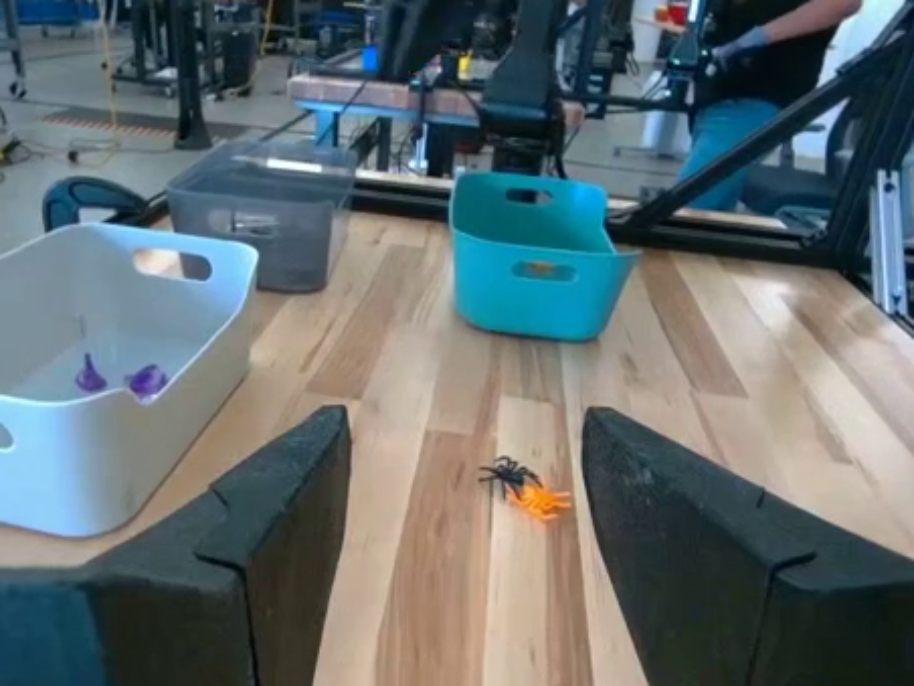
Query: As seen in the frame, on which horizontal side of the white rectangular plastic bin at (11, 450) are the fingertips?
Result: right
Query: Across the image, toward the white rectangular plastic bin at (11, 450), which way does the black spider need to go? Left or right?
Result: left
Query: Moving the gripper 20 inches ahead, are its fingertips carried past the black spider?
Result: yes
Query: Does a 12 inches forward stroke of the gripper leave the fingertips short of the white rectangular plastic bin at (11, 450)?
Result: no
